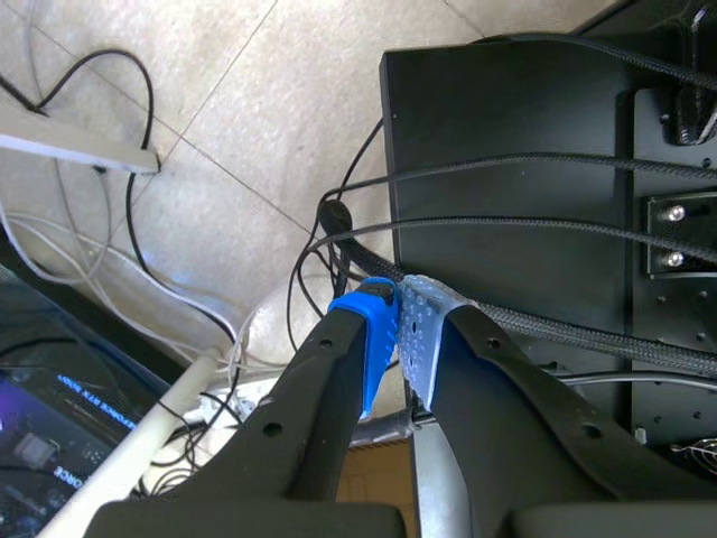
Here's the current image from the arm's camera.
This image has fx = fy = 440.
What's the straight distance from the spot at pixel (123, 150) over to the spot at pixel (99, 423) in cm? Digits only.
39.8

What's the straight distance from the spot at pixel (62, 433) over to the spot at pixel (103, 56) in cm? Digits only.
59.1

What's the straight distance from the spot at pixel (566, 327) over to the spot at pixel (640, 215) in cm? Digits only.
9.3

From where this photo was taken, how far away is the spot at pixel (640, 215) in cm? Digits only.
29.3

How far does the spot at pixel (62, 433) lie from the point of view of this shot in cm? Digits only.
57.6

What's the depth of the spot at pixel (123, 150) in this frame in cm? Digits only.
66.2

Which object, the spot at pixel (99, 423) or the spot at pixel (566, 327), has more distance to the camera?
spot at pixel (99, 423)

